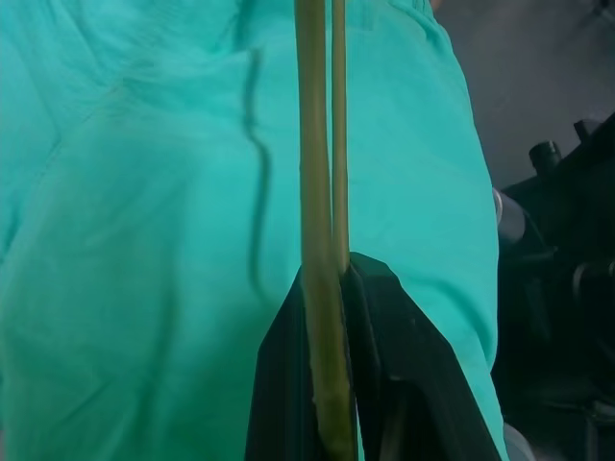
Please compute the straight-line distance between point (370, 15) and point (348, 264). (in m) about 0.178 m
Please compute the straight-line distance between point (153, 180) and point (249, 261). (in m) about 0.043 m
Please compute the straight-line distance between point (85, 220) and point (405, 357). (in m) about 0.108 m
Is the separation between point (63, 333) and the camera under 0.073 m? no
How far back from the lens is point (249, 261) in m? about 0.133 m
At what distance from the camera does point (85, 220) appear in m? about 0.120 m
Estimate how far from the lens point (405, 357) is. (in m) about 0.062 m
